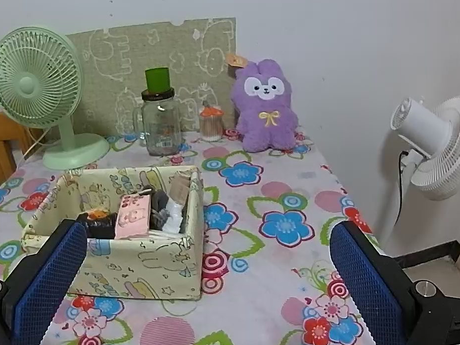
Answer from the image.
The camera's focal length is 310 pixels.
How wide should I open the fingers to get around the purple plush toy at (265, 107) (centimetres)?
Around 12.3 cm.
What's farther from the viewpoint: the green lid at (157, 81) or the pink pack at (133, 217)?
The green lid.
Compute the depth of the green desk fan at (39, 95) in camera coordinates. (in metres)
Around 0.530 m.
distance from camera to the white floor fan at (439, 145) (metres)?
Around 0.601 m.
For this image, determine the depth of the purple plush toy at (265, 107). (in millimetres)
Around 649 mm.
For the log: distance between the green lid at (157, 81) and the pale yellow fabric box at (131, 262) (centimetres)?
Around 41.4 cm.
